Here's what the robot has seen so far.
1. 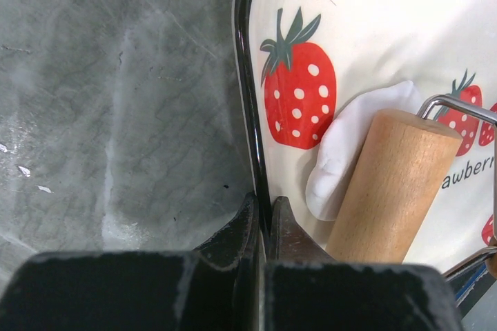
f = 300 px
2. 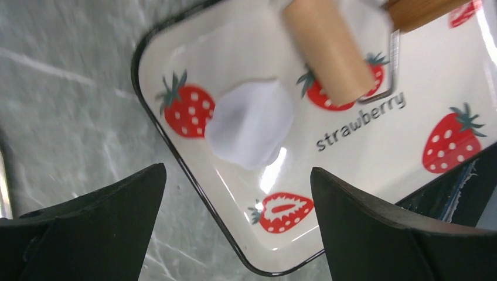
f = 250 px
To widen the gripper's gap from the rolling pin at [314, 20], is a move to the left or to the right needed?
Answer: Left
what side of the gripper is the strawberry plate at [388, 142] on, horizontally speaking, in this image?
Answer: Right
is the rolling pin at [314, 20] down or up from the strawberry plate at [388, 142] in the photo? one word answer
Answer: Up
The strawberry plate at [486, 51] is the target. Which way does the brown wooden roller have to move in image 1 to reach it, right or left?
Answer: Right
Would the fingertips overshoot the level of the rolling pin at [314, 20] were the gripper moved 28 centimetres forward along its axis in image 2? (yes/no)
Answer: Yes
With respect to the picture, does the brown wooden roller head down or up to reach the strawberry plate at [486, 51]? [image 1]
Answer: Up
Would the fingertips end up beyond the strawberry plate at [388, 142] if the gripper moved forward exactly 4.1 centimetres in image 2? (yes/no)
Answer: No
